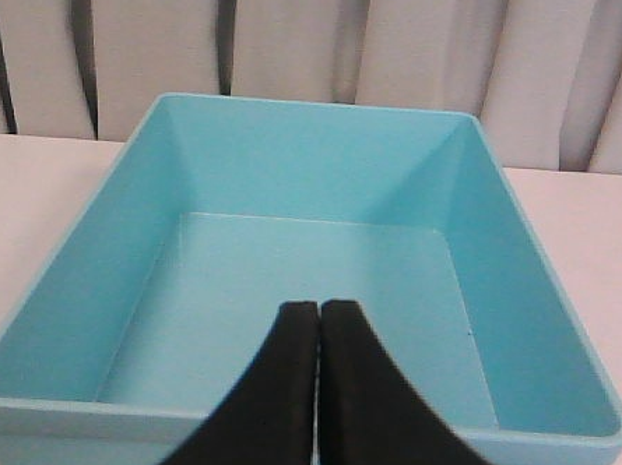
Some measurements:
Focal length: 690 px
[INFO] range to the cyan box at (295, 271): 50.3cm
[INFO] point (368, 266) depth value: 51.5cm
[INFO] shallower of point (536, 279) and point (477, 439): point (477, 439)
[INFO] point (481, 405) depth estimate: 39.7cm
